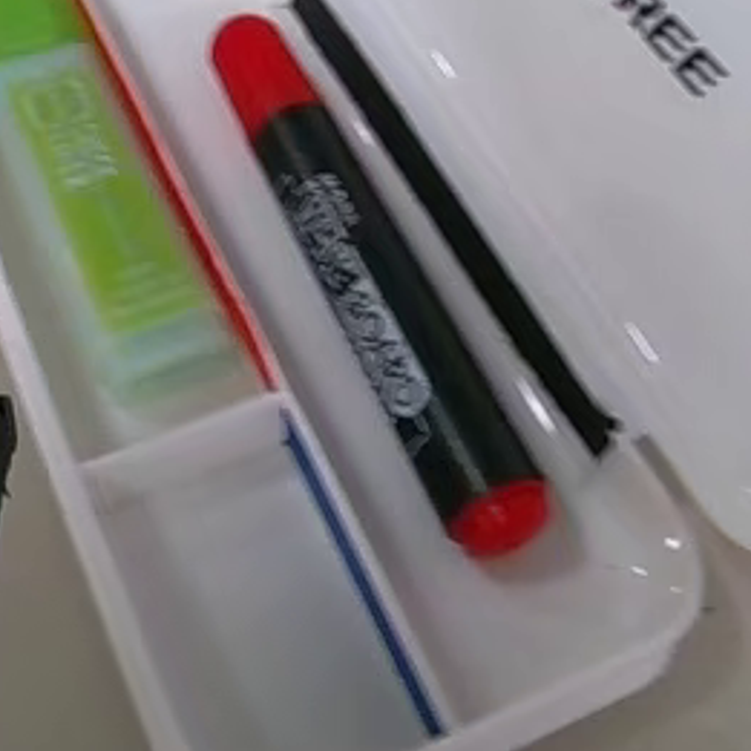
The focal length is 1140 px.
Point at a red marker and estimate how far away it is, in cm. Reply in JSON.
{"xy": [476, 467], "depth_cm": 18.0}
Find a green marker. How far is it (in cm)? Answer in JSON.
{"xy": [148, 323], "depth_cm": 19.5}
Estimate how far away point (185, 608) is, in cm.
17.9
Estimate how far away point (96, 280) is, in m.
0.200
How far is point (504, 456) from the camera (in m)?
0.181
